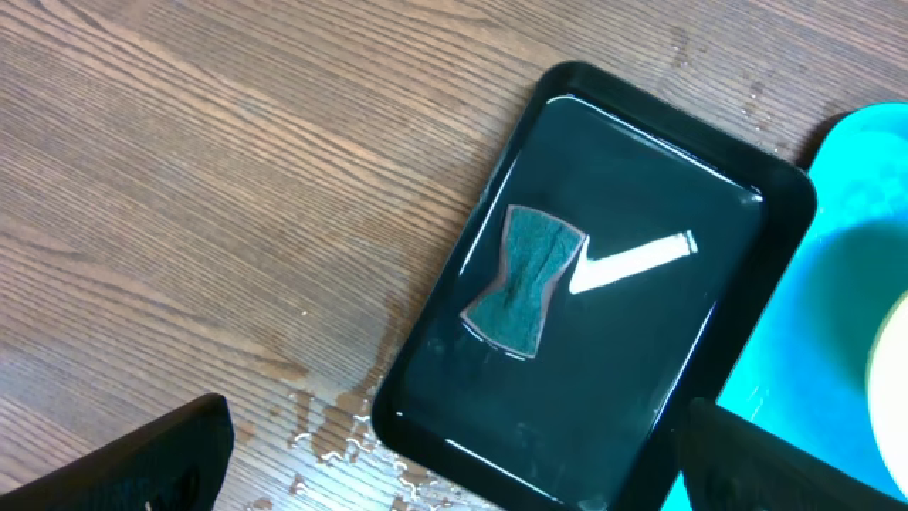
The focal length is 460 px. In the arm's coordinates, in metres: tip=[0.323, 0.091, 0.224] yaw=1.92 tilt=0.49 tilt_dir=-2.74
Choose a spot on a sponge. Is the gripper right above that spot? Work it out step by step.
Sponge: pixel (525, 278)
Spot straight below the gripper: (462, 320)
Error right in the image ≈ 0.041 m
Error up in the image ≈ 0.027 m
Image right, in the arm's axes = (cos(yaw), sin(yaw)) = (cos(1.92), sin(1.92)) = (-0.342, 0.940)
Image up, in the arm's axes = (-sin(yaw), cos(yaw)) = (-0.940, -0.342)
Move = error right * image right + error up * image up = 0.041 * (-0.342, 0.940) + 0.027 * (-0.940, -0.342) = (-0.039, 0.029) m
New position = tip + move = (0.323, 0.091) + (-0.039, 0.029) = (0.284, 0.120) m
Length of the move = sqrt((-0.039)^2 + 0.029^2) = 0.049 m
Lined up (within 0.02 m)? 0.049 >= 0.02, so no
